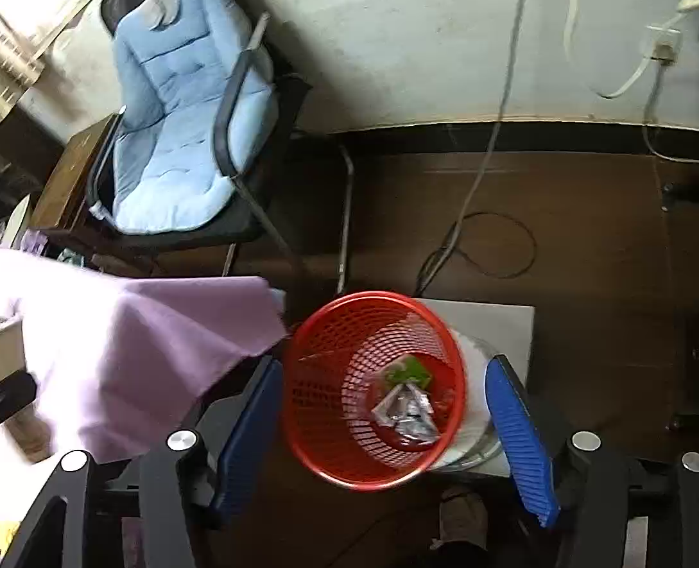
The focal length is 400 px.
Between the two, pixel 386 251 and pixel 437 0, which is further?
pixel 386 251

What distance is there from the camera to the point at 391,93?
96.0 centimetres

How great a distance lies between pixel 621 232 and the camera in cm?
82.2

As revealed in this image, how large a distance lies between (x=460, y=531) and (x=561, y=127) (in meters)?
1.025

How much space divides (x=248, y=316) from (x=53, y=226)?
4.146ft

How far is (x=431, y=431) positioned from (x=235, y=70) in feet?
2.264

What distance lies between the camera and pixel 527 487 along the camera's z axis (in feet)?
0.235

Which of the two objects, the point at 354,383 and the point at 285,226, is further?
the point at 285,226

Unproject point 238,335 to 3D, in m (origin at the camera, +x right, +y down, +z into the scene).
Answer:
(-0.110, 0.051, 0.377)

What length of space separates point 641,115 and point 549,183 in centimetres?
33.4

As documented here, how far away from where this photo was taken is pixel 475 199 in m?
1.035

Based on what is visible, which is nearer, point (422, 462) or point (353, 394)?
point (422, 462)

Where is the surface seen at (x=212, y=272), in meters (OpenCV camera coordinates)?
(-0.482, -0.037, 1.333)

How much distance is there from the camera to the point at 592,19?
0.557 m

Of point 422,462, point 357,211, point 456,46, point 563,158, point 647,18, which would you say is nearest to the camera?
point 422,462

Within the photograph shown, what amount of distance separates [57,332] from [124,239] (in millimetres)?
675

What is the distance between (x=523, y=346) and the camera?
72.4cm

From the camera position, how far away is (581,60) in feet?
2.202

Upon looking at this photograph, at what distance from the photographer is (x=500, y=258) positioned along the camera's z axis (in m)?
0.945

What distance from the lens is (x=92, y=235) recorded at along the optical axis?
1.259m

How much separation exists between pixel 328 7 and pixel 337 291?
73.1 cm

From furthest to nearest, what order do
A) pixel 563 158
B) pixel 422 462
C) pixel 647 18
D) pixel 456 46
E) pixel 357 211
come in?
1. pixel 357 211
2. pixel 563 158
3. pixel 456 46
4. pixel 647 18
5. pixel 422 462

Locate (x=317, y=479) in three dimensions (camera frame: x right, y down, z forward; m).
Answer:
(-0.091, 0.505, 0.930)
